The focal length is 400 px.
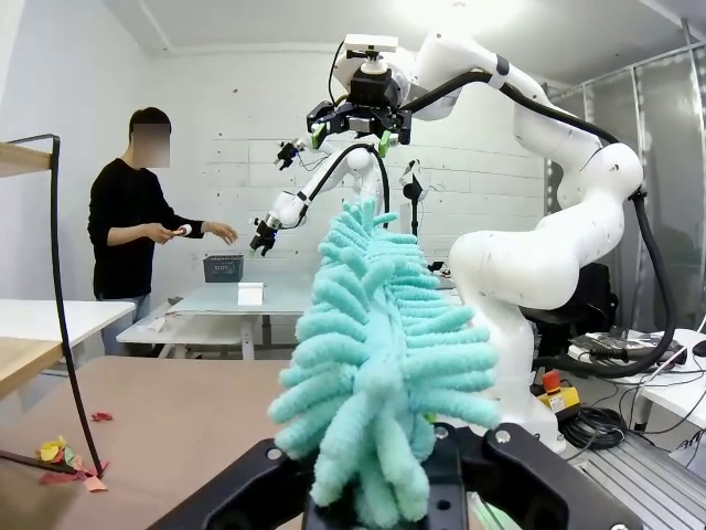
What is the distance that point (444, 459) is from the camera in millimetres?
101

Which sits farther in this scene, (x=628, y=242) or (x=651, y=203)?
(x=628, y=242)

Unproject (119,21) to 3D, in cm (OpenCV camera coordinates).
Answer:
(-174.4, -190.5, 204.1)

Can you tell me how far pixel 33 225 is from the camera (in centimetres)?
144.5

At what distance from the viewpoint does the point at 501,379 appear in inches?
22.73

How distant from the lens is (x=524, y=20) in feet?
7.658

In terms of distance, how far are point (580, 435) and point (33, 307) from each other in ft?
5.351

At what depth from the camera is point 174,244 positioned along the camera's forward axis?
298.3 centimetres

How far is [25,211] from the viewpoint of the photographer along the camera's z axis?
4.488 feet

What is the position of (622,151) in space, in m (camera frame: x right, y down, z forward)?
(0.460, -0.235, 0.568)

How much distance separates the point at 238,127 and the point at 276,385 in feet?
9.456

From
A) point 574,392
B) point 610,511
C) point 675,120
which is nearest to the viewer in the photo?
point 610,511

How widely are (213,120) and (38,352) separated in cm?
312.9

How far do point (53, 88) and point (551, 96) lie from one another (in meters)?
4.123

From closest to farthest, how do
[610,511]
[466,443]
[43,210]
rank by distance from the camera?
[610,511] < [466,443] < [43,210]

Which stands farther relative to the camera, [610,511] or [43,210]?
[43,210]

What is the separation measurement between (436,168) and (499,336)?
9.857 feet

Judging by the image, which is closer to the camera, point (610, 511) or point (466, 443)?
point (610, 511)

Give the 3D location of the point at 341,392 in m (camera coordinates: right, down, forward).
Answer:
(-0.005, 0.026, 0.096)

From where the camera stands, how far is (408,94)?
2.014 feet

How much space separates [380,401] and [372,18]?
10.471ft

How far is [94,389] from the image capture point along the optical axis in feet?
1.802

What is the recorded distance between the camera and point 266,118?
9.868ft
